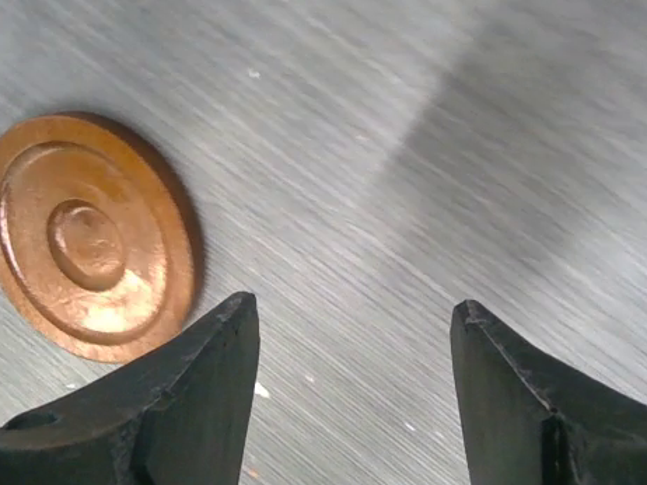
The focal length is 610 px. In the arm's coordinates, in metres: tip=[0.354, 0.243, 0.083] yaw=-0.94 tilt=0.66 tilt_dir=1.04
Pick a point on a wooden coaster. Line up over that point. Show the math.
Wooden coaster: pixel (90, 236)
Spot straight below the gripper: (416, 234)
Error right in the picture: about -0.138 m
Error up in the picture: about -0.011 m
Picture right, in the arm's axes = (cos(yaw), sin(yaw)) = (cos(-0.94), sin(-0.94)) = (0.590, -0.808)
Picture up, in the arm's axes = (-sin(yaw), cos(yaw)) = (0.808, 0.590)
Move = error right * picture right + error up * picture up = -0.138 * (0.590, -0.808) + (-0.011) * (0.808, 0.590) = (-0.090, 0.105) m
New position = tip + move = (0.354, 0.243) + (-0.090, 0.105) = (0.264, 0.348) m
Length of the move = sqrt((-0.090)^2 + 0.105^2) = 0.138 m
Lined up before moving (within 0.02 m)? 0.138 >= 0.02, so no
